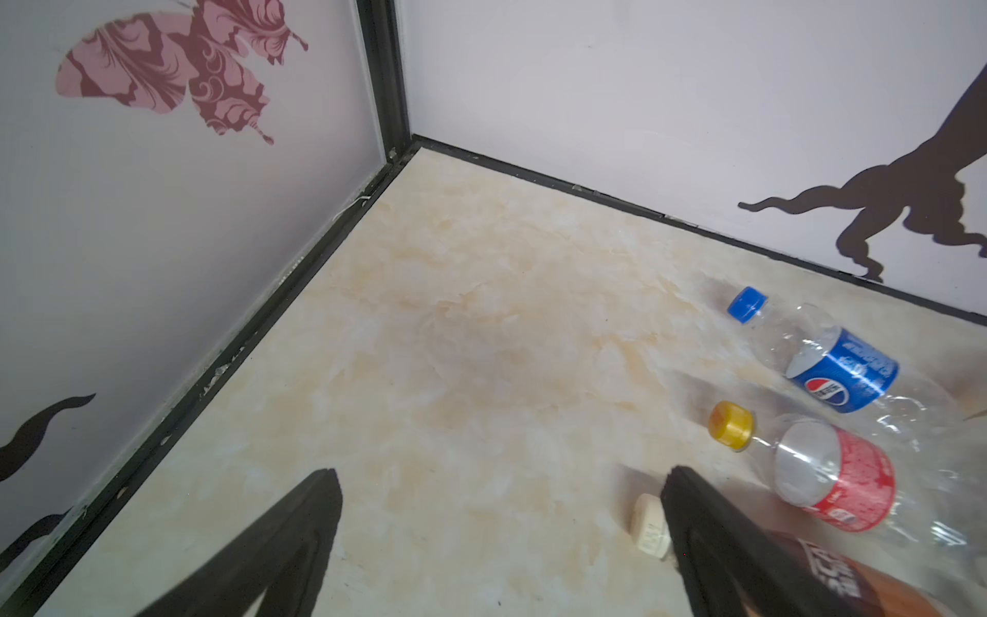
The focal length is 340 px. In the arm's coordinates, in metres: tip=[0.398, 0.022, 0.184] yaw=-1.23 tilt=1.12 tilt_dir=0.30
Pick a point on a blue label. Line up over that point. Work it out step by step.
Blue label: pixel (851, 378)
Where the gripper would land: (475, 543)
Offset right in the picture ≈ 0.293 m
Offset up in the picture ≈ 0.098 m
Picture right, in the arm's axes = (cos(yaw), sin(yaw)) = (cos(-1.23), sin(-1.23)) = (0.334, -0.942)
Picture up, in the arm's axes = (-sin(yaw), cos(yaw)) = (0.942, 0.334)
Move = offset right × picture right + offset up × picture up = 0.293 × (0.334, -0.942) + 0.098 × (0.942, 0.334) = (0.190, -0.243) m
Target = tip + move = (0.398, 0.022) + (0.190, -0.243) = (0.588, -0.221) m
Length of the move = √(0.190² + (-0.243)²) = 0.308 m
Lined up already (within 0.02 m)? 0.308 ≥ 0.02, so no
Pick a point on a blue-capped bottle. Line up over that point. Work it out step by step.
Blue-capped bottle: pixel (896, 405)
Where the gripper would land: (475, 543)
Offset right in the picture ≈ 0.320 m
Offset up in the picture ≈ 0.077 m
Picture right, in the arm's axes = (cos(yaw), sin(yaw)) = (cos(-1.23), sin(-1.23)) = (0.334, -0.942)
Picture up, in the arm's axes = (-sin(yaw), cos(yaw)) = (0.942, 0.334)
Move = offset right × picture right + offset up × picture up = 0.320 × (0.334, -0.942) + 0.077 × (0.942, 0.334) = (0.179, -0.276) m
Target = tip + move = (0.398, 0.022) + (0.179, -0.276) = (0.577, -0.254) m
Length of the move = √(0.179² + (-0.276)²) = 0.329 m
Lined up already (within 0.02 m)? 0.329 ≥ 0.02, so no
